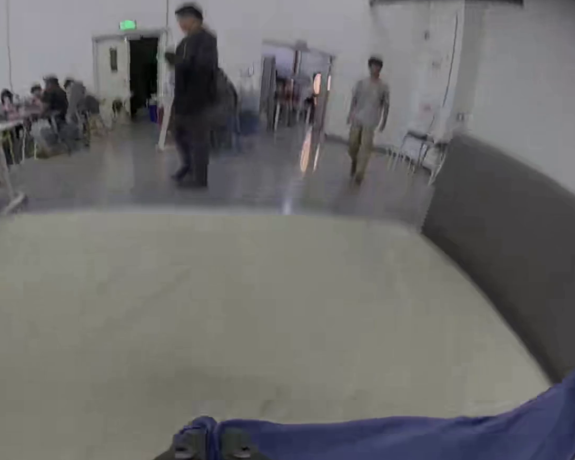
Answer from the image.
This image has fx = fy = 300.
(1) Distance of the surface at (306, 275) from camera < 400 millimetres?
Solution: No.
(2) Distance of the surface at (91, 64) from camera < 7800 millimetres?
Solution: Yes.
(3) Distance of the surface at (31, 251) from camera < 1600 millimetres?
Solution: Yes.
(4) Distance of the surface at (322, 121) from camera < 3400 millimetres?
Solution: No.
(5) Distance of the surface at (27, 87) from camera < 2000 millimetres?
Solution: No.
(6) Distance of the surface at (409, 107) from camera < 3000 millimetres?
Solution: No.
